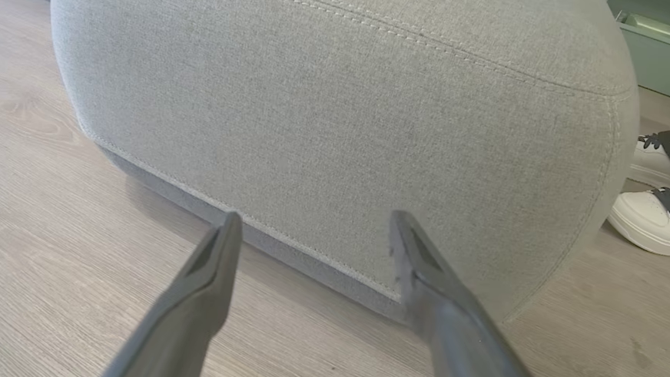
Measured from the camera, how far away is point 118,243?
47.8 centimetres

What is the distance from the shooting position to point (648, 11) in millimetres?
1303

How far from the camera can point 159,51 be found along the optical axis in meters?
0.32

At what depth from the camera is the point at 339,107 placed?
27.0cm

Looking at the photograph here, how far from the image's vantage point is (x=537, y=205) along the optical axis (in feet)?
0.84

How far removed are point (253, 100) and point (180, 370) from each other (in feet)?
0.83

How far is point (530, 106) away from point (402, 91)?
0.261 ft

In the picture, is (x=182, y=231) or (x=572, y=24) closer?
(x=572, y=24)

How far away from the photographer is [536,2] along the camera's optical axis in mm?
273

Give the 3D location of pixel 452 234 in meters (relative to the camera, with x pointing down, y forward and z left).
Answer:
(0.034, 0.283, -0.087)

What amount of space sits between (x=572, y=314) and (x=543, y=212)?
0.36m

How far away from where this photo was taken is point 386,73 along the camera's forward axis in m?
0.25

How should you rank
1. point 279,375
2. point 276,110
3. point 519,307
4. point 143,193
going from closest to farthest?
point 276,110 < point 519,307 < point 279,375 < point 143,193

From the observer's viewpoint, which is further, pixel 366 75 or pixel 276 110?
pixel 276 110

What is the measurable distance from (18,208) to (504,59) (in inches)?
23.69

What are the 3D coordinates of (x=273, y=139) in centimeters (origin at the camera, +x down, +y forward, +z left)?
(-4.0, 30.8, 5.1)

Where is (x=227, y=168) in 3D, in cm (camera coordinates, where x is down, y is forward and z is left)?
(-1.9, 35.3, 10.3)

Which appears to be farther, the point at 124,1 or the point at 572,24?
the point at 124,1

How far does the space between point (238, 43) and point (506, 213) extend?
231 millimetres

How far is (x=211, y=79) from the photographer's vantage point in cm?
30.5

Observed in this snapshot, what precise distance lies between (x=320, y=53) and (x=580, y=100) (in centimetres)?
17.1

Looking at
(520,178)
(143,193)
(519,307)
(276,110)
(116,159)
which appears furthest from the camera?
(143,193)

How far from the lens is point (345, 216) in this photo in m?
0.32
